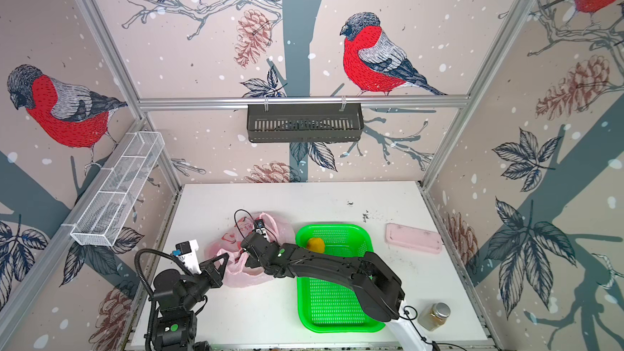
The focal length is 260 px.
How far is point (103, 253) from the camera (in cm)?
80.0
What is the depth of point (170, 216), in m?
1.206
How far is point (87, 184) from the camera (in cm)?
74.4
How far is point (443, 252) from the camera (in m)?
1.013
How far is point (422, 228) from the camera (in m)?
1.079
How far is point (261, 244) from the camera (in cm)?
70.4
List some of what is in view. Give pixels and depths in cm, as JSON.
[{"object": "white wire mesh shelf", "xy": [105, 214], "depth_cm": 73.4}, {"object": "black hanging wire basket", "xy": [266, 123], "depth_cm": 97.4}, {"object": "small glass jar", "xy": [437, 316], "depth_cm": 75.3}]
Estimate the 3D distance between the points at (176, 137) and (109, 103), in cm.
28.0
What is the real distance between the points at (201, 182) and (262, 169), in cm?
31.7
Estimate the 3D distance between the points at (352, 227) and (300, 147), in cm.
43.1
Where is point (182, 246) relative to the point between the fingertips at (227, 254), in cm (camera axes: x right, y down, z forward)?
-9.1, -3.7, -9.4
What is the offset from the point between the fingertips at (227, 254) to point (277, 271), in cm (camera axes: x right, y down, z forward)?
15.0, 2.6, -9.8
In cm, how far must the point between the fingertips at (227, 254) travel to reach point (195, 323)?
20.9
